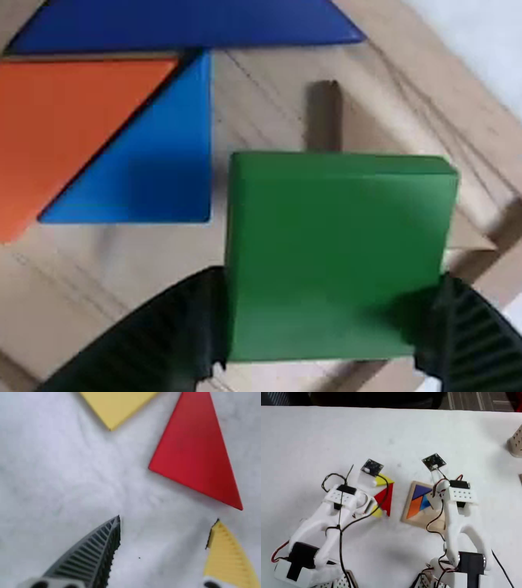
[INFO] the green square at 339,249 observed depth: 12 cm
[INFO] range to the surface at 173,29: 13 cm
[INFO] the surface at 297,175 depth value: 11 cm
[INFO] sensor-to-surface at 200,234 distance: 15 cm
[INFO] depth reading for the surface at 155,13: 13 cm
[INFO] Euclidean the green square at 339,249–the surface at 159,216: 4 cm
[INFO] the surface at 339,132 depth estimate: 15 cm
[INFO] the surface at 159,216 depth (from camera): 14 cm
